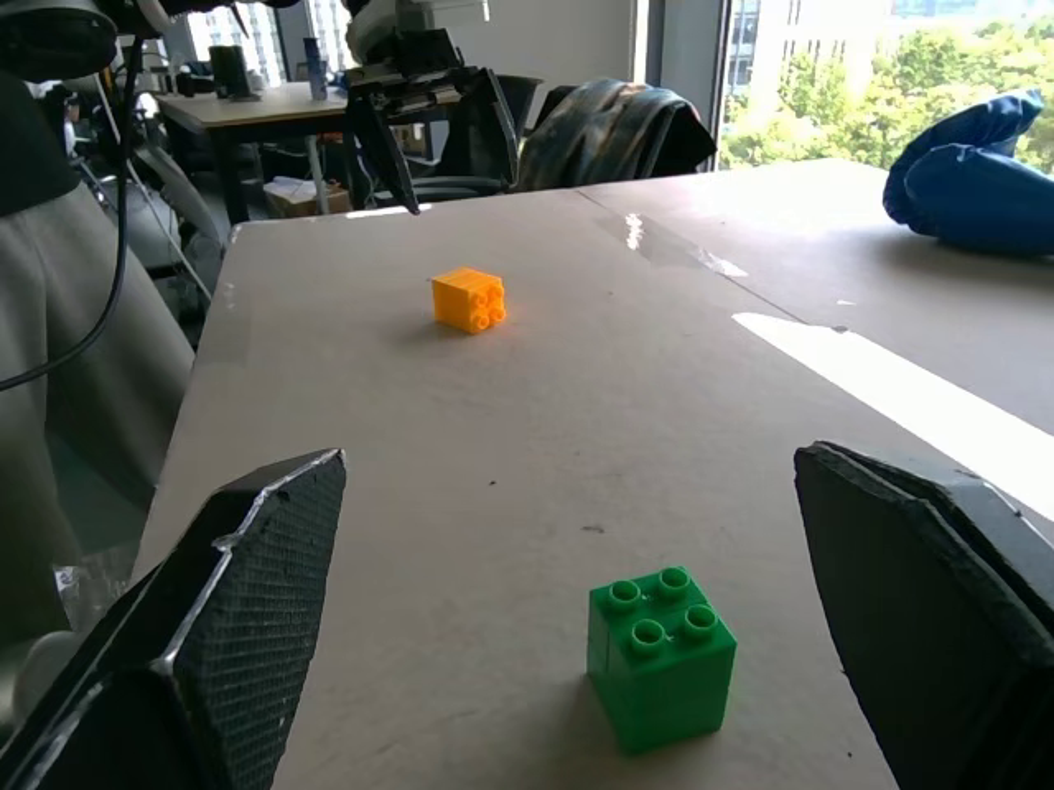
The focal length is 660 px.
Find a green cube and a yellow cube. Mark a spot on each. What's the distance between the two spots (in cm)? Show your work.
Green cube: pixel (661, 654), depth ~ 17.2 cm
Yellow cube: pixel (466, 295), depth ~ 42.2 cm
Difference in the image plane ~ 15.2 cm
Depth difference = 42.2 - 17.2 = 25.0 cm
Total distance = sqrt(difference in the image plane**2 + depth difference**2) = sqrt(15.2**2 + 25.0**2) = 29.3 cm
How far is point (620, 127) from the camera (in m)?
1.022
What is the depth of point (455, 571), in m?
0.249
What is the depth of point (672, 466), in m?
0.300
